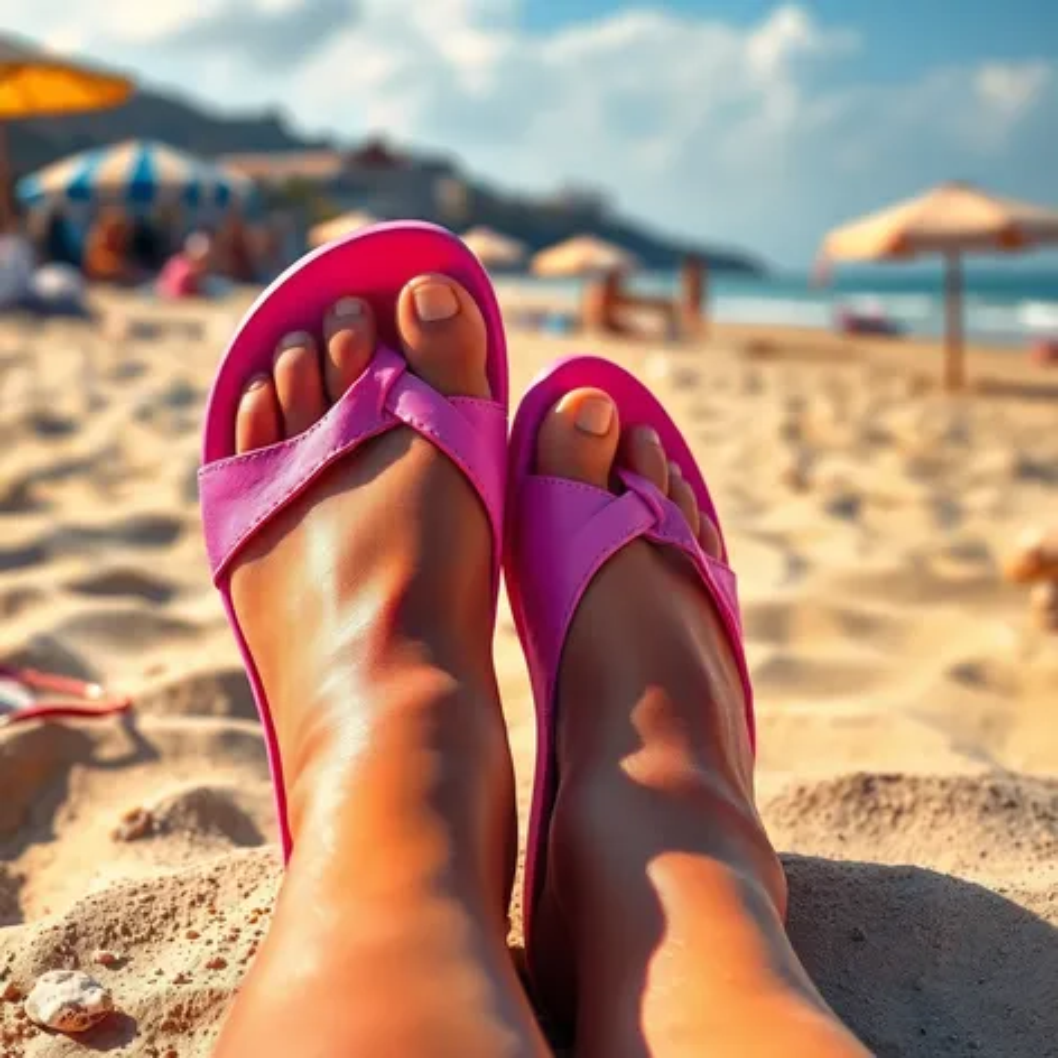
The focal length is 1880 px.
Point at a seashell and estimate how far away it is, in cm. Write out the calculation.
Pixel: (68, 1000)
Edge pixels: (25, 1000), (113, 1003)
Apparent size = √((113 − 25)² + (1003 − 1000)²) = 88 px
True size ≈ 3.8 cm
Distance = focal length × true size / apparent size = 1880 × 3.8 / 88 = 81.2 cm
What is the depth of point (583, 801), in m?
0.83
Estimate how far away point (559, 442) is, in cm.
88.3
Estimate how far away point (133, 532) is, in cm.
104.6
